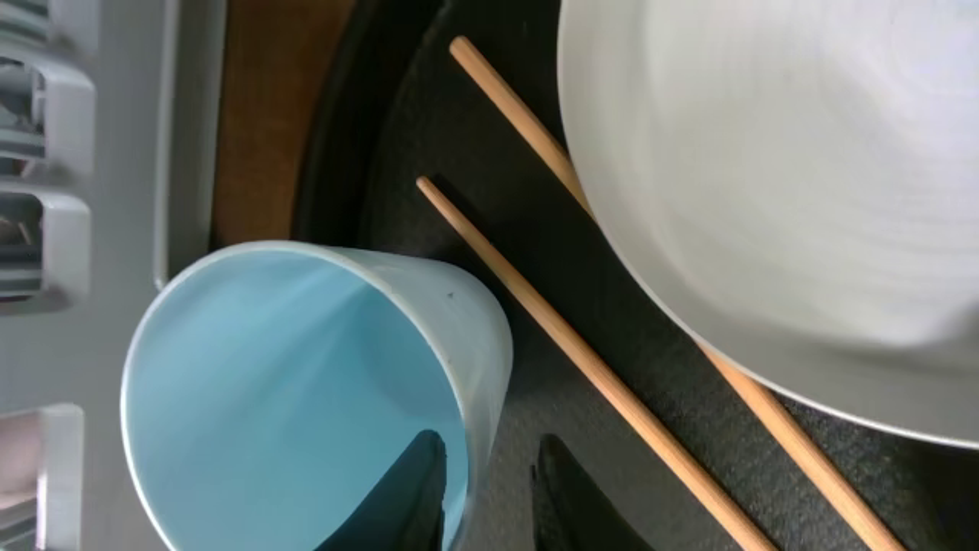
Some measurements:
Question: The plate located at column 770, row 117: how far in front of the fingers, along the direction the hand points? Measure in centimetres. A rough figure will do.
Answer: Approximately 7 centimetres.

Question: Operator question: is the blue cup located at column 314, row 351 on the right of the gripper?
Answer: No.

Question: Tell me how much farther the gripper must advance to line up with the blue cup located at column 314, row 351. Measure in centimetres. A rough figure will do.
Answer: 5 centimetres.

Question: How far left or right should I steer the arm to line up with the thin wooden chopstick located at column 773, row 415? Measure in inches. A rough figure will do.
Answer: Roughly 3 inches to the right.

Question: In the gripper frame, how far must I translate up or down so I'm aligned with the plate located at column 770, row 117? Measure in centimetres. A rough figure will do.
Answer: It's 5 centimetres up in the gripper's frame.

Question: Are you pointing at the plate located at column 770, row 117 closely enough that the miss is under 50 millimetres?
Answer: No.

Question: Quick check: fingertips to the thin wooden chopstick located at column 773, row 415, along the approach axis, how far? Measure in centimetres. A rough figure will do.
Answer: 3 centimetres along the approach axis.

